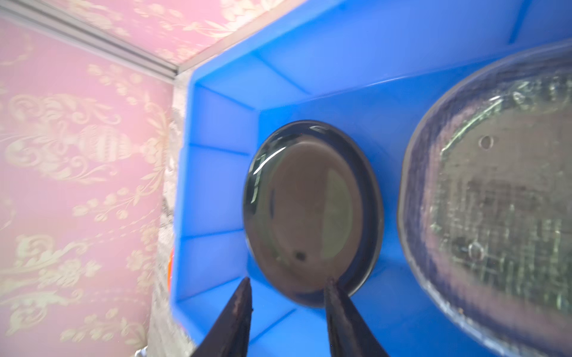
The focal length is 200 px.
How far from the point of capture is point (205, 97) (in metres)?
0.231

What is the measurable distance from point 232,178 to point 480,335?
24.6 cm

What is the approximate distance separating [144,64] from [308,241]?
58.9 cm

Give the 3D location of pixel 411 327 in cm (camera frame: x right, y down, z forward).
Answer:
(9.7, 11.1, 15.5)

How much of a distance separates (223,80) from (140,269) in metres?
0.581

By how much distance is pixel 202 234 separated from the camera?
23.5 centimetres

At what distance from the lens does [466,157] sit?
0.403 feet

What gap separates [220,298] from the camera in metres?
0.227

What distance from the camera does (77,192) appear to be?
0.447 meters

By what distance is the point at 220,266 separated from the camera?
25.1 cm

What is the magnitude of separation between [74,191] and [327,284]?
60.1cm

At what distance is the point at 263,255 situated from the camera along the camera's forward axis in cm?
20.8

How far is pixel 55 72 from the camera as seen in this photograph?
0.408 metres

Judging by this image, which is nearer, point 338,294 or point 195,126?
point 338,294

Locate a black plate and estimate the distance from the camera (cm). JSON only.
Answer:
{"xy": [309, 213], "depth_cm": 18.3}

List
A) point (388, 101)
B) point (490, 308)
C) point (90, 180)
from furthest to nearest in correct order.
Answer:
point (90, 180) > point (388, 101) > point (490, 308)

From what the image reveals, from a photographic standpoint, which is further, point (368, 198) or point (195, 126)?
point (195, 126)

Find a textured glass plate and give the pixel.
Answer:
(495, 201)

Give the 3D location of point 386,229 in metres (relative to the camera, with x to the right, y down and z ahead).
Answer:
(0.085, 0.043, 0.170)
